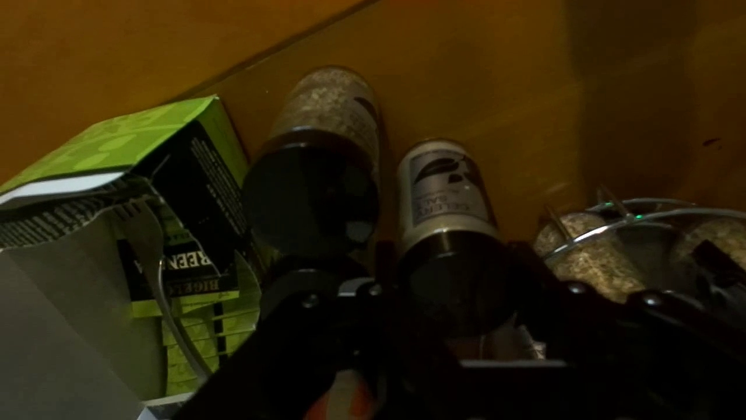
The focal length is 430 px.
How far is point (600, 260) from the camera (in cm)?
19.1
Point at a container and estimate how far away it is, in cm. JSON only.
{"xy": [451, 249], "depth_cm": 14.6}
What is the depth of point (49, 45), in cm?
19.5
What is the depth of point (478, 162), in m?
0.227
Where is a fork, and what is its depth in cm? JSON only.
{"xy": [138, 222], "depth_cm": 20.3}
